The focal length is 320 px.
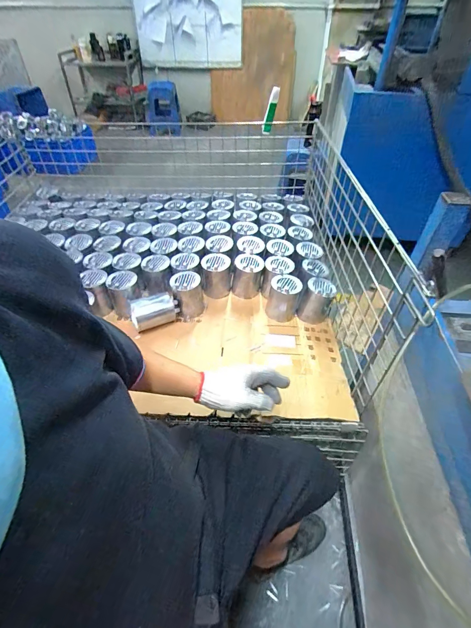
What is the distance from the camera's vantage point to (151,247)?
1030 mm

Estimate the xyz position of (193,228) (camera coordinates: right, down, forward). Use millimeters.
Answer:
(-147, -298, 1132)

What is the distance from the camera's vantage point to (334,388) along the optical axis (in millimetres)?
832

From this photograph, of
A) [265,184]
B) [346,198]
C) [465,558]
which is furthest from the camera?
[265,184]

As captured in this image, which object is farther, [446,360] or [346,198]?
[346,198]

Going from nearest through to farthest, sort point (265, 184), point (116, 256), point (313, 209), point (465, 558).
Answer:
point (465, 558)
point (116, 256)
point (313, 209)
point (265, 184)

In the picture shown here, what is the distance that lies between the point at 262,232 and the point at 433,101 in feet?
3.948

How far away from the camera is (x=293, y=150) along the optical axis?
4.150ft

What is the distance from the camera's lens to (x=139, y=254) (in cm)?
101.5

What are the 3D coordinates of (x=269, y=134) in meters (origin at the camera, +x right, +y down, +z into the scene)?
(0.128, -0.675, 1.218)

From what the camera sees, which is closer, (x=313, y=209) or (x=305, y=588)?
(x=305, y=588)

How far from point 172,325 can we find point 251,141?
789mm

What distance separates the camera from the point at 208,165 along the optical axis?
1.301 meters

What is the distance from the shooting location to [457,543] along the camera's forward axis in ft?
1.580

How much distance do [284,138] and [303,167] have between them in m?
0.145

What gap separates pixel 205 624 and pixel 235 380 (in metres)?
0.315

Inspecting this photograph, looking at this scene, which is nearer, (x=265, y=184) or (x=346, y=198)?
(x=346, y=198)

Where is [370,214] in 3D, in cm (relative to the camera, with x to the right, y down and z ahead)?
(30.1, -22.1, 72.0)

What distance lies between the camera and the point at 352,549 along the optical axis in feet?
2.892

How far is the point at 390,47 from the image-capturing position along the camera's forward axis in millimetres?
1742

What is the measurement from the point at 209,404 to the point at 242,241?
61.8 centimetres

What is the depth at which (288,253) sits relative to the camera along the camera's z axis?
3.361ft

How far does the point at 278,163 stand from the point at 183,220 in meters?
0.466
